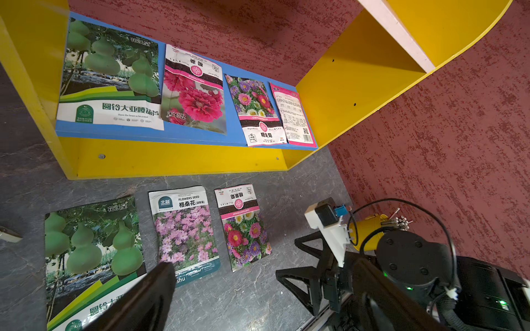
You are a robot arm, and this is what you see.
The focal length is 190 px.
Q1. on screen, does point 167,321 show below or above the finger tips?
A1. Below.

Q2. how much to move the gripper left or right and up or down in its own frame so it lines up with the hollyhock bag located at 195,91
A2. Left 5.0 inches, up 1.8 inches.

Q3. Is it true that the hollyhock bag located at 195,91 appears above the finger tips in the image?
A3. Yep.

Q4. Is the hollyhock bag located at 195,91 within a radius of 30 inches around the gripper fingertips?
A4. Yep.

